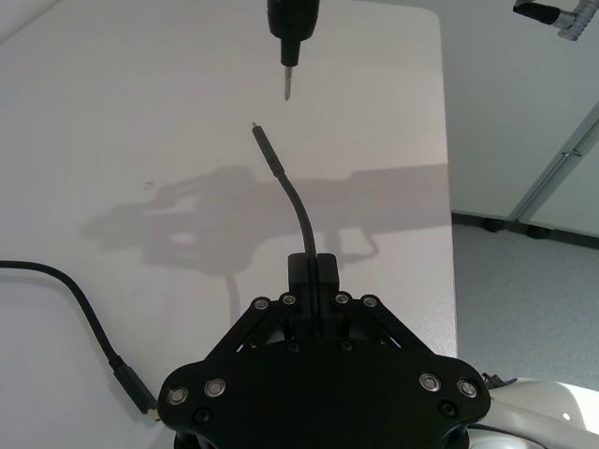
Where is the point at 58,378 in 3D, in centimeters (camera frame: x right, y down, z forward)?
(-14.0, 8.9, 21.2)

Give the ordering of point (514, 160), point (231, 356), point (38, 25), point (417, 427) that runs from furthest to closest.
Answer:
point (514, 160), point (38, 25), point (231, 356), point (417, 427)

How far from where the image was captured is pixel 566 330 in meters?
1.03

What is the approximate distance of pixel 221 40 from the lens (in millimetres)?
451

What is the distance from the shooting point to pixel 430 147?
341 millimetres

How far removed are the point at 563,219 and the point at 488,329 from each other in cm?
39.6

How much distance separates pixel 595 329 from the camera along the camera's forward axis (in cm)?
104.0

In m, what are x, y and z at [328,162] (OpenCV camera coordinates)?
(0.026, -0.056, 0.324)

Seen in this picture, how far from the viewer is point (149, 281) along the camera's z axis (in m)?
0.25

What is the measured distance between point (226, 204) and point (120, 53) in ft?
0.90

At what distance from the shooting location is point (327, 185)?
1.008 ft

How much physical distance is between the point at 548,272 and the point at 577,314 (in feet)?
0.46

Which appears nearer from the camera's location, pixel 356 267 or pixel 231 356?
pixel 231 356

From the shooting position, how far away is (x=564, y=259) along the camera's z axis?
1171mm

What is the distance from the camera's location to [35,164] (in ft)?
1.02

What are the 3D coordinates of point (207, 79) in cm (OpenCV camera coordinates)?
(-9.9, -15.9, 39.9)

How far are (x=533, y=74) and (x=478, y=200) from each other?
403mm

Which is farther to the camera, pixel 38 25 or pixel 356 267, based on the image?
pixel 38 25

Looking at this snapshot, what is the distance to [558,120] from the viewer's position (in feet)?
2.73

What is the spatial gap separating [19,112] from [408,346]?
1.350ft

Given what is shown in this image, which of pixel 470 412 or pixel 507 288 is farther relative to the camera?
pixel 507 288

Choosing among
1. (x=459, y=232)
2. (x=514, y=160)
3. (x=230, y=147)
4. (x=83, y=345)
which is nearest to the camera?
(x=83, y=345)

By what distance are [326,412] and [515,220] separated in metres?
1.22
